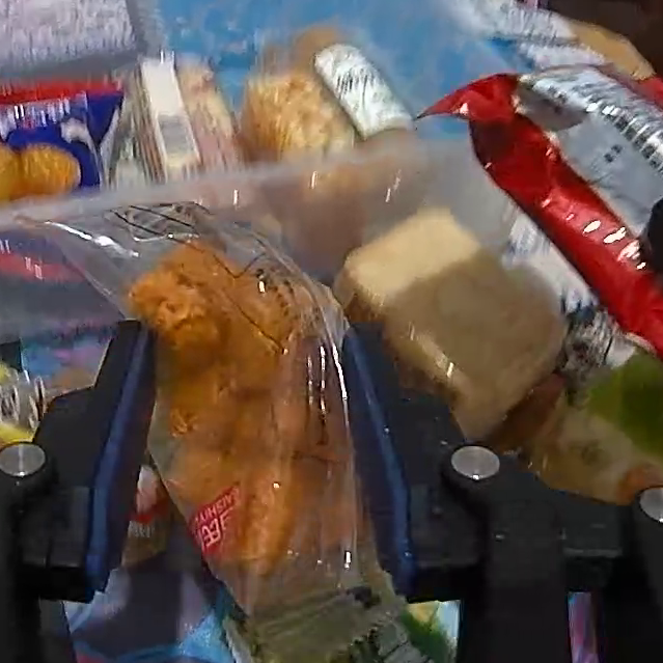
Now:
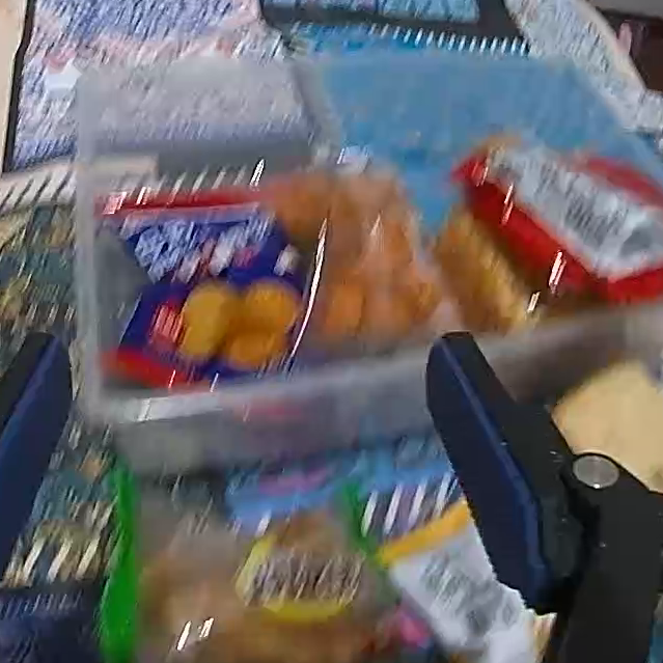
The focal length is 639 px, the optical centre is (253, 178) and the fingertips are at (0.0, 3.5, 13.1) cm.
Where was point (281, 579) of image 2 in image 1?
[14, 396]
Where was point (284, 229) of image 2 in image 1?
[86, 110]
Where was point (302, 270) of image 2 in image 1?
[94, 140]
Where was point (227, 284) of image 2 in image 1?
[10, 144]
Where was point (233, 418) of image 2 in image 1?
out of view
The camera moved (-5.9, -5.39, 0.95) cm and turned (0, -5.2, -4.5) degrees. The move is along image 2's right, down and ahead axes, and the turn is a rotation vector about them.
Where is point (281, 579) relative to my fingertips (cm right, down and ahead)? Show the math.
In image 1: (14, 396)
Lens distortion: too large to triangulate
Depth by eye ≈ 14.6 cm
Right of the camera ≈ 0.8 cm
Down from the camera ≈ 10.7 cm
Offset = (right, down, depth) - fingertips = (0.8, 10.7, 14.6) - (0.0, 3.5, 13.1) = (0.8, 7.2, 1.5) cm
If I closed now, would that point be between the fingertips? no
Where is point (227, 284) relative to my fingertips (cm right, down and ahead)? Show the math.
In image 1: (10, 144)
Lens distortion: too large to triangulate
Depth by eye ≈ 21.9 cm
Right of the camera = (x - centre x) × depth / focal length = (227 - 253) × 21.9 / 639 = -0.9 cm
Down from the camera = (y - centre y) × depth / focal length = (284 - 178) × 21.9 / 639 = 3.6 cm
Offset = (right, down, depth) - fingertips = (-0.9, 3.6, 21.9) - (0.0, 3.5, 13.1) = (-0.9, 0.1, 8.8) cm
If I closed now, would that point be between the fingertips? no
